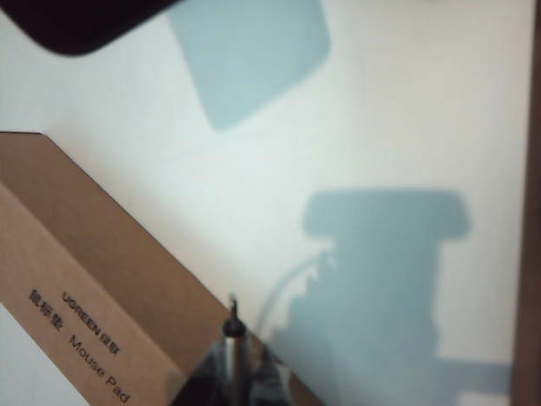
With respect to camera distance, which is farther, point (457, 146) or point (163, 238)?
point (163, 238)

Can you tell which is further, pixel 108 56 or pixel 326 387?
pixel 108 56

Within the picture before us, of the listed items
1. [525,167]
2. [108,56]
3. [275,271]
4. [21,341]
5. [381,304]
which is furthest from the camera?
[21,341]

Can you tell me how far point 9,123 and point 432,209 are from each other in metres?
0.32

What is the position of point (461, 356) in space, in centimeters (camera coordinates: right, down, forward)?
(10.3, 8.3, 21.0)

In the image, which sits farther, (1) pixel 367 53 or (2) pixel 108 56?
(2) pixel 108 56

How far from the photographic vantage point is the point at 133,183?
10.92 inches

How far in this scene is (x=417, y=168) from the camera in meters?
0.20

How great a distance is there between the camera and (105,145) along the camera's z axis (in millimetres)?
282

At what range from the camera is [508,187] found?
0.624 ft

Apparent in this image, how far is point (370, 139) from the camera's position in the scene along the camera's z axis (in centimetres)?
21.1

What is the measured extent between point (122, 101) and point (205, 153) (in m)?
0.07

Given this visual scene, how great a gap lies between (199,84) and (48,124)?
0.444ft

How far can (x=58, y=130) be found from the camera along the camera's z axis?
0.30 metres

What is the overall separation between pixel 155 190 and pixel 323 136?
0.12m

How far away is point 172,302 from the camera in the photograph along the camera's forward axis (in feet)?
0.78

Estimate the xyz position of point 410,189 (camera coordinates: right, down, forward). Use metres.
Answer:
(0.075, -0.007, 0.208)

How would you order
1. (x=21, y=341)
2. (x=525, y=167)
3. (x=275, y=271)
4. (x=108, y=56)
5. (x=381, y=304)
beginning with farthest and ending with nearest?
(x=21, y=341) > (x=108, y=56) > (x=275, y=271) > (x=381, y=304) > (x=525, y=167)

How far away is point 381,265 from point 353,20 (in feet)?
0.44

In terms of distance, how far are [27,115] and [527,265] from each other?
35.0 cm

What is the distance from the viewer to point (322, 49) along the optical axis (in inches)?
8.41

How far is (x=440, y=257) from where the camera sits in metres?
0.21

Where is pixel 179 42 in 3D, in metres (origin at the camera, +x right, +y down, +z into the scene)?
(-0.057, -0.100, 0.247)
